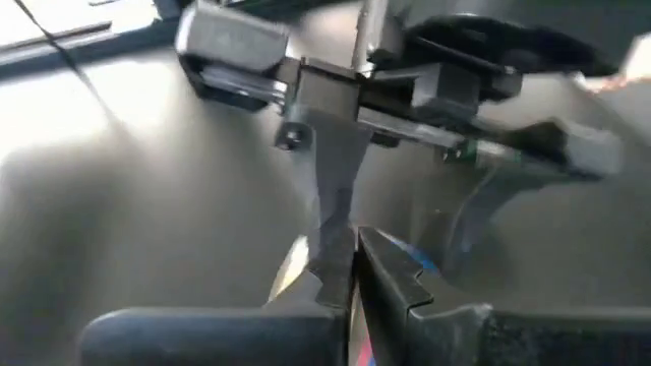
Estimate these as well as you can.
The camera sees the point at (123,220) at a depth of 249 mm.
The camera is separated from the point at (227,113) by 310 mm.
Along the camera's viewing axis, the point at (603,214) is 195 mm out.
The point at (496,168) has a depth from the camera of 128 mm.
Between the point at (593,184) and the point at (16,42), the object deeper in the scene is the point at (16,42).
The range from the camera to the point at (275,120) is 293 mm.
